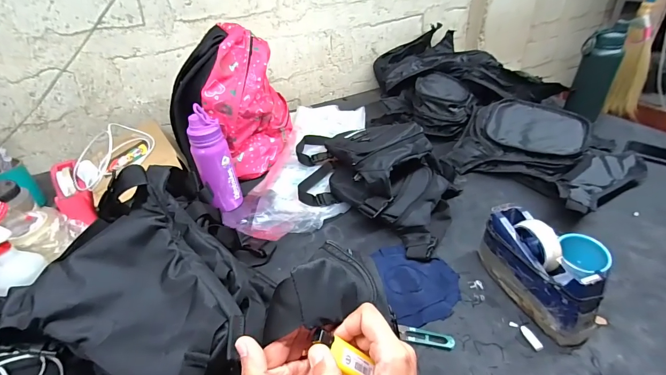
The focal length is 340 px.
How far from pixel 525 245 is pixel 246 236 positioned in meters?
0.528

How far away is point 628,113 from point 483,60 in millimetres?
858

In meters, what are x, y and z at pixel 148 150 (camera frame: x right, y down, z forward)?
(-0.472, -0.094, 0.864)

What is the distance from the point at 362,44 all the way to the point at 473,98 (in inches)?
19.75

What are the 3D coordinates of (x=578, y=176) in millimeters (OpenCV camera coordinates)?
(562, -26, 772)

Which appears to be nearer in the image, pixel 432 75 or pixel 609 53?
pixel 609 53

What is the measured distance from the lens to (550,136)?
0.827 m

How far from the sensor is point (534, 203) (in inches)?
29.05

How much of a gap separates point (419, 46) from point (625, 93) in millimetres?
923

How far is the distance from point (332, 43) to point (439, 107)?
1.742 ft

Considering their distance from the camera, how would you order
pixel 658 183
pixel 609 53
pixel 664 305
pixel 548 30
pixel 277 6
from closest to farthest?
1. pixel 664 305
2. pixel 658 183
3. pixel 609 53
4. pixel 277 6
5. pixel 548 30

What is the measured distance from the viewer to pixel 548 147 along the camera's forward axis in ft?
2.598

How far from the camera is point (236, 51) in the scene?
2.481ft

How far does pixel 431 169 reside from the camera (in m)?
0.786

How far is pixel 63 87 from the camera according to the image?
0.987 metres

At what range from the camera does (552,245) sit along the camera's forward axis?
52.0 cm

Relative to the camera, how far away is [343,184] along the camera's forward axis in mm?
794

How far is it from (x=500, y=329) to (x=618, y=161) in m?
0.568

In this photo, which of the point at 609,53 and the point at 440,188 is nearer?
the point at 440,188

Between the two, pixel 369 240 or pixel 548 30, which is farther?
pixel 548 30

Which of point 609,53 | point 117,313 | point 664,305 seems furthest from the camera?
point 609,53

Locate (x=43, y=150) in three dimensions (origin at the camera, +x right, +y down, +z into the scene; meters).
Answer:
(-0.882, -0.114, 1.030)

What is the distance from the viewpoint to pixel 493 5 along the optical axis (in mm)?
1390
